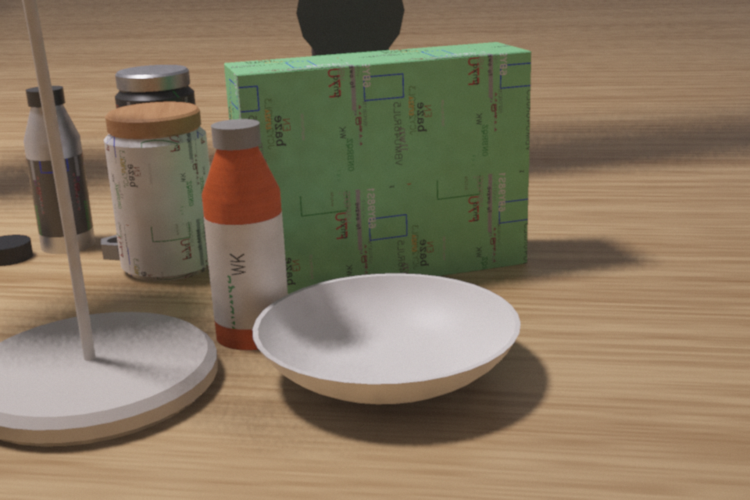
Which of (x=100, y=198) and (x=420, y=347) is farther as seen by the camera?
(x=100, y=198)

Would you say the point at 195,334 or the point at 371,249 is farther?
the point at 371,249

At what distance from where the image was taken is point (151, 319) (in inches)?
24.25

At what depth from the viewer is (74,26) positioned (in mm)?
2671

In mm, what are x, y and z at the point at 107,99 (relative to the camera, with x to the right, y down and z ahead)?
(-432, -243, 1512)

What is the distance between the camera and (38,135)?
2.523 ft

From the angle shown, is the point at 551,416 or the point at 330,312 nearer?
the point at 551,416

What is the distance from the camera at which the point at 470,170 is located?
27.52 inches

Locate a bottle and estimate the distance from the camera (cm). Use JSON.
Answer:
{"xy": [242, 233], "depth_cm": 58.1}

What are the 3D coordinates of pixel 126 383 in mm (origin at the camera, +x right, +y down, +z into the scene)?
(-141, 76, 531)

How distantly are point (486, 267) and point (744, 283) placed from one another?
0.189 meters

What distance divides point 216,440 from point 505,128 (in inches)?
12.93

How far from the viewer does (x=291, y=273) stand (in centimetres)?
68.2

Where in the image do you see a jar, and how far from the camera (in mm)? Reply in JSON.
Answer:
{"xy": [158, 188], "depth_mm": 700}

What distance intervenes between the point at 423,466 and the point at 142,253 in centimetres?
33.7

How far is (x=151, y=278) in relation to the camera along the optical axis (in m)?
0.727

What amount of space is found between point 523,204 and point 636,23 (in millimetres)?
1699

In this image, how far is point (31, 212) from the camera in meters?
0.921

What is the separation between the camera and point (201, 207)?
0.725 meters
